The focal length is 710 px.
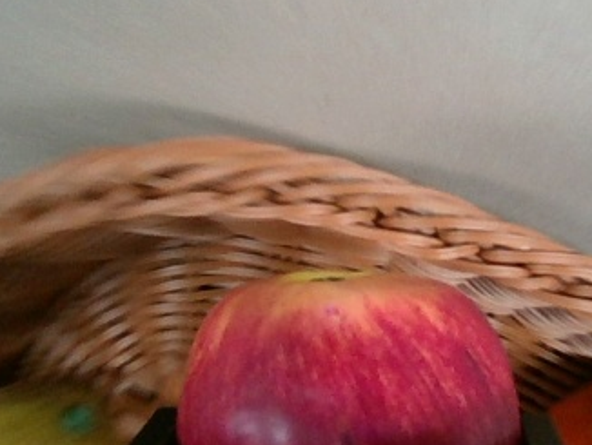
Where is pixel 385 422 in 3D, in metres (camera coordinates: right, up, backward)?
(0.015, -0.034, -0.120)

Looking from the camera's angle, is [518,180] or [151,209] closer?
[151,209]

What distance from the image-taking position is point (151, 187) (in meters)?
0.173

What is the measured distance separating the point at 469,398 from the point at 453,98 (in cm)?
12.1

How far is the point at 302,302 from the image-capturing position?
0.135m

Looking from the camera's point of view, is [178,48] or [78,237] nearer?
[78,237]

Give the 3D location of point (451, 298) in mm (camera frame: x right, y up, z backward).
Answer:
(32, -15, -141)

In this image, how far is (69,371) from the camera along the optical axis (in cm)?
22.9

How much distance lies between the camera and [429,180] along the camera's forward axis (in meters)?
0.229

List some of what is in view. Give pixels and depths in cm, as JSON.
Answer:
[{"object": "apple", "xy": [349, 444], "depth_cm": 11.8}]

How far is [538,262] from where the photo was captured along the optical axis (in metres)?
0.171

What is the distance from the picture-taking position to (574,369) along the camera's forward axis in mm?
235

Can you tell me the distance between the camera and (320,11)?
21.7 centimetres

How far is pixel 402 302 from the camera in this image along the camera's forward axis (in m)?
0.134

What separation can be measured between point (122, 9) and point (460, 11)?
104 millimetres

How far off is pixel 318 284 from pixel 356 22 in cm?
10.7

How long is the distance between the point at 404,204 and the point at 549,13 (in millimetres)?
91

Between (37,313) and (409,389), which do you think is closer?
(409,389)
